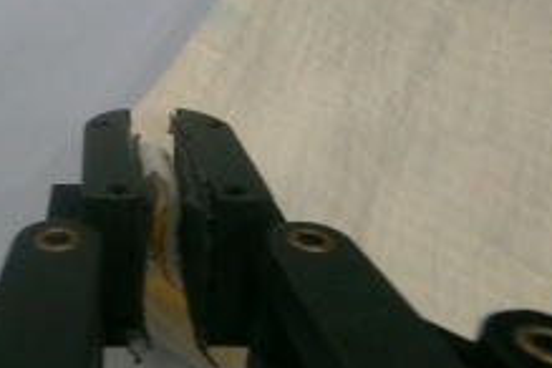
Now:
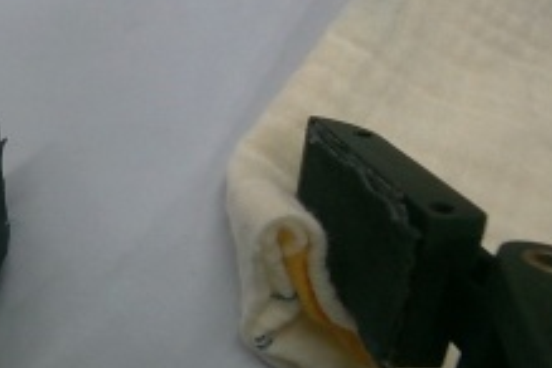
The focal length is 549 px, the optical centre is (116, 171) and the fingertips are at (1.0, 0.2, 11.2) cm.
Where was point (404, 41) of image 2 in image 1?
[251, 49]
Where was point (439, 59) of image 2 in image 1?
[281, 65]
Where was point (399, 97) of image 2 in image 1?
[251, 93]
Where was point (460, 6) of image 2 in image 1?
[292, 26]
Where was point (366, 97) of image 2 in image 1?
[225, 91]
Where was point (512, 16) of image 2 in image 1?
[333, 38]
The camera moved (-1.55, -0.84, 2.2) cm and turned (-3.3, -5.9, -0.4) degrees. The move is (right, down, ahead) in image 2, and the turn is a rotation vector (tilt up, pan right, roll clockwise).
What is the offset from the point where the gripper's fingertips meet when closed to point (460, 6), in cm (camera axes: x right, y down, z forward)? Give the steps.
Match in image 1: (292, 26)
Lens distortion: small
Corrected for the turn = (292, 26) rotated by (3.3, 5.9, 0.4) degrees = (362, -14)
Shift in x = 362 - 460 = -98 px
Pixels from centre = 362 - 116 = 246 px
Depth = (focal length * move right - pixels from centre * move ahead) / shift = (549 * (-1.55) - 246 * 2.2) / (-98) = (-850.95 - 541.2) / (-98) = -1392.15 / (-98) = 14.2 cm
Right of the camera = (x - centre x) * depth / focal length = (460 - 116) * 14.2 / 549 = 8.9 cm
Down from the camera = (y - centre y) * depth / focal length = (6 - 171) * 14.2 / 549 = -4.3 cm
From the fingertips = (right, down, depth) - fingertips = (8.9, -4.3, 14.2) - (1.0, 0.2, 11.2) = (7.9, -4.5, 3.0) cm
If I closed now, would that point be between the fingertips? no
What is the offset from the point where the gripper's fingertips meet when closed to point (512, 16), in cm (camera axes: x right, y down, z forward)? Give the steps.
Match in image 1: (333, 38)
Lens distortion: small
Corrected for the turn = (333, 38) rotated by (3.3, 5.9, 0.4) degrees = (407, -2)
Shift in x = 407 - 512 = -105 px
Pixels from centre = 407 - 116 = 291 px
Depth = (focal length * move right - pixels from centre * move ahead) / shift = (549 * (-1.55) - 291 * 2.2) / (-105) = (-850.95 - 640.2) / (-105) = -1491.15 / (-105) = 14.2 cm
Right of the camera ~ 10.4 cm
Down from the camera ~ -4.1 cm
From the fingertips = (right, down, depth) - fingertips = (10.4, -4.1, 14.2) - (1.0, 0.2, 11.2) = (9.4, -4.3, 3.0) cm
If I closed now, would that point be between the fingertips? no
